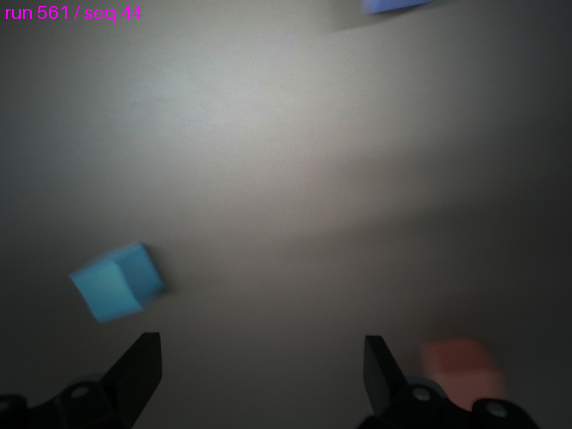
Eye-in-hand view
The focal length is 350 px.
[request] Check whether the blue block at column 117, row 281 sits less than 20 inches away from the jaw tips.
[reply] yes
